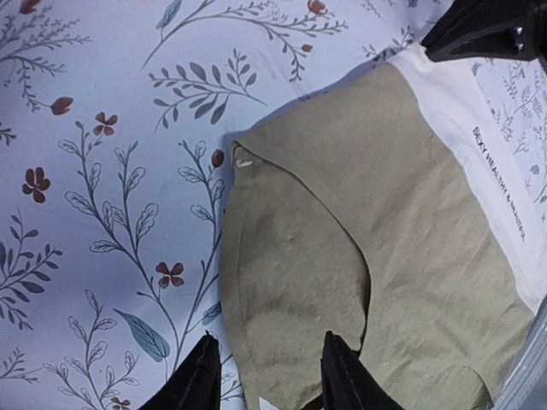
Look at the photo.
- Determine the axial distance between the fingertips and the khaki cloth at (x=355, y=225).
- ~6.6 centimeters
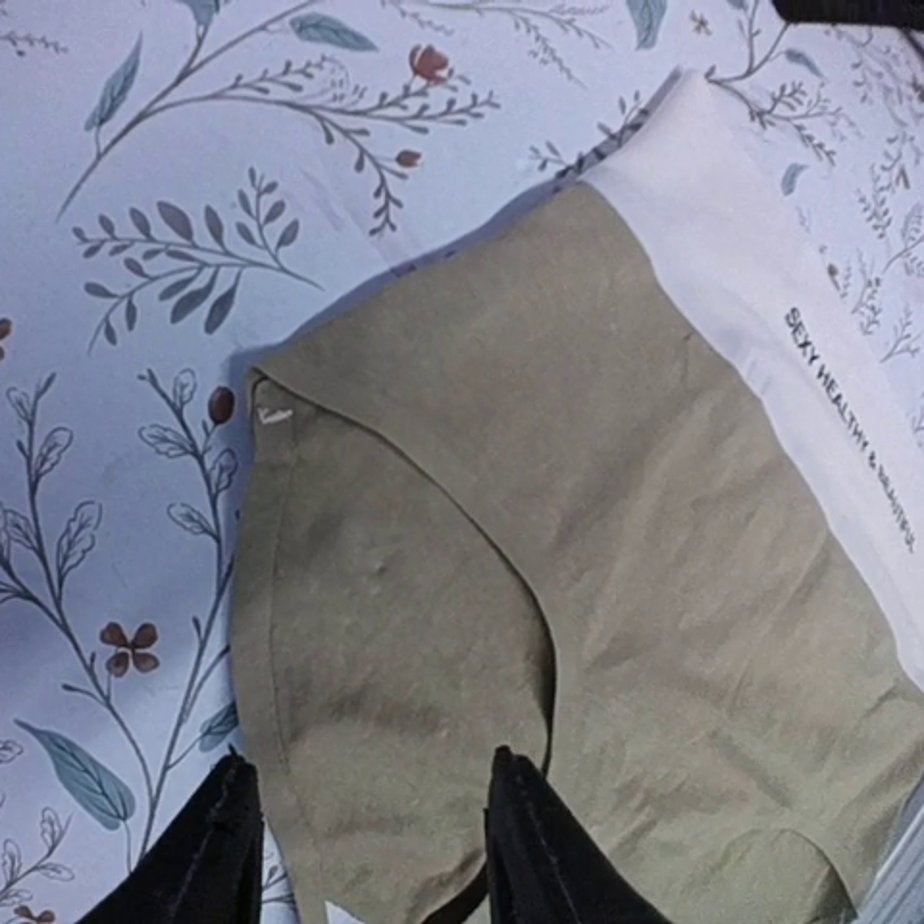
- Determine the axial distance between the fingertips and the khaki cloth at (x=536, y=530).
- ~7.3 centimeters
